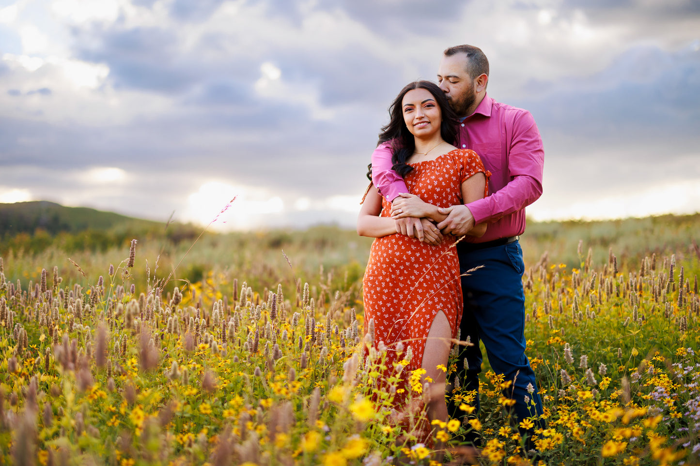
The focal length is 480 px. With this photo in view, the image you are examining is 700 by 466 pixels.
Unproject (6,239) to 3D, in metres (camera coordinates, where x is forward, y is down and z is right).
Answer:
(16.80, 0.24, -11.93)

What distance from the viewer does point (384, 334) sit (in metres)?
3.51

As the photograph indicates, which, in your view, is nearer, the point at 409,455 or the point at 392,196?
the point at 409,455

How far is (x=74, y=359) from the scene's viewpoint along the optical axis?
2430mm

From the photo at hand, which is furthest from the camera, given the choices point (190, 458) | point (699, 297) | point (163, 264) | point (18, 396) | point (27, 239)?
point (27, 239)

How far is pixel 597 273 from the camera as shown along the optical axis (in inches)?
252

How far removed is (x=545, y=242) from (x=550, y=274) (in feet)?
30.0

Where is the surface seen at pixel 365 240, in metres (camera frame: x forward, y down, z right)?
(22.67, 0.36, 0.70)

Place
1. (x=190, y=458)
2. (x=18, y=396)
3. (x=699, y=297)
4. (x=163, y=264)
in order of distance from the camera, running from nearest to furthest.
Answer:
(x=190, y=458), (x=18, y=396), (x=699, y=297), (x=163, y=264)

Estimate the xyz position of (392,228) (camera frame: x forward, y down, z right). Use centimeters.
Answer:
(351, -4, 31)

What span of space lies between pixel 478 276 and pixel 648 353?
2.11 metres

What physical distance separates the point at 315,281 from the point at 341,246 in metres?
11.2

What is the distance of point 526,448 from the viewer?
345 cm

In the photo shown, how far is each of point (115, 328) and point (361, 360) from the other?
192 centimetres

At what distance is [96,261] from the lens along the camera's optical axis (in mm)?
12438

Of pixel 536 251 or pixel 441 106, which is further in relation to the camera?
pixel 536 251

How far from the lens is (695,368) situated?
4223 mm

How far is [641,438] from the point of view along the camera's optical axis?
3334mm

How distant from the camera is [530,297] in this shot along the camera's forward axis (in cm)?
544

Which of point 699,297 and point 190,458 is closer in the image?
point 190,458

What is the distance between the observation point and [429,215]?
339 centimetres

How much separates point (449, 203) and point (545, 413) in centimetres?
173

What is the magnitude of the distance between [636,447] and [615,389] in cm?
79
